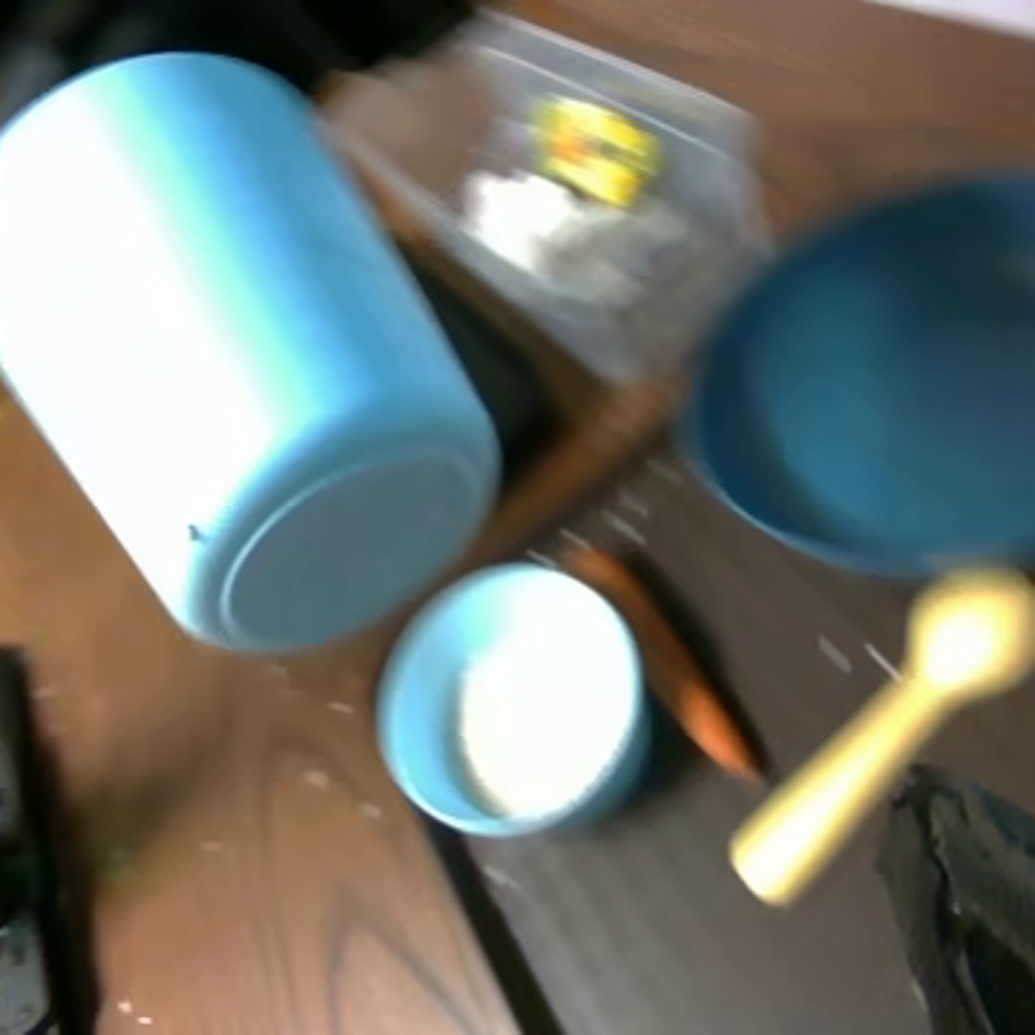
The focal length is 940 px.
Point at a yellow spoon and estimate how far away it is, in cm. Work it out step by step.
Pixel: (981, 616)
Edge pixels: (740, 869), (1028, 581)
Size in pixels = sqrt((1028 - 740)**2 + (869 - 581)**2) = 407 px
Physical size ~ 15.8 cm
Depth = focal length * physical size / size in pixels = 940 * 15.8 / 407 = 36.5 cm
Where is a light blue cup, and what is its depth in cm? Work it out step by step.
Pixel: (521, 605)
Edge pixels: (380, 727), (639, 675)
Size in pixels = sqrt((639 - 380)**2 + (727 - 675)**2) = 264 px
Physical size ~ 12.2 cm
Depth = focal length * physical size / size in pixels = 940 * 12.2 / 264 = 43.4 cm
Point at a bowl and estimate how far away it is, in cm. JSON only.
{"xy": [516, 717], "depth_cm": 44.2}
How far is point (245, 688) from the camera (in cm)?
56.7
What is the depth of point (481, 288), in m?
0.630
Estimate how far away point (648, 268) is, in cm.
46.5
